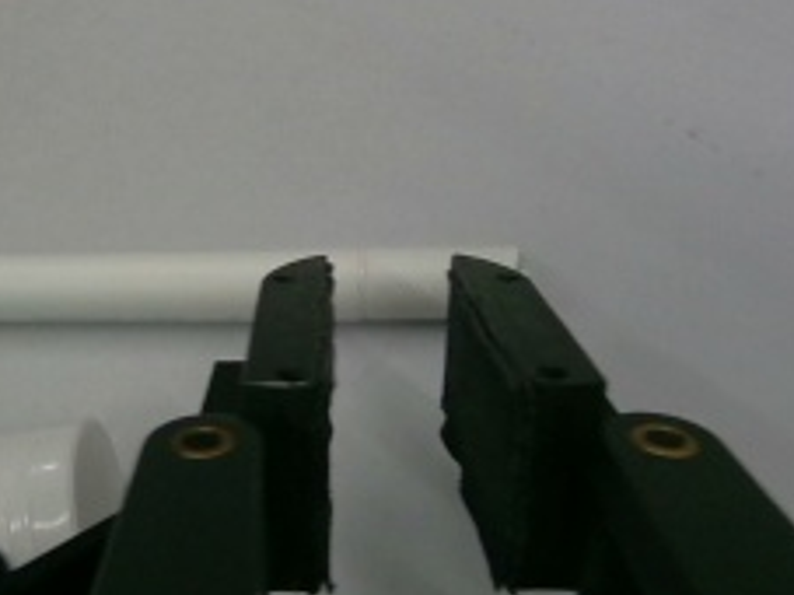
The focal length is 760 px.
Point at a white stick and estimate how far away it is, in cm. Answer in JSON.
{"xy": [169, 285], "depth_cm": 13.9}
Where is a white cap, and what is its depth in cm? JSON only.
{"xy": [12, 491], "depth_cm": 10.1}
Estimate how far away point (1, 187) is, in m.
0.164
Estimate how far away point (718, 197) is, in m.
0.148
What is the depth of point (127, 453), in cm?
12.7
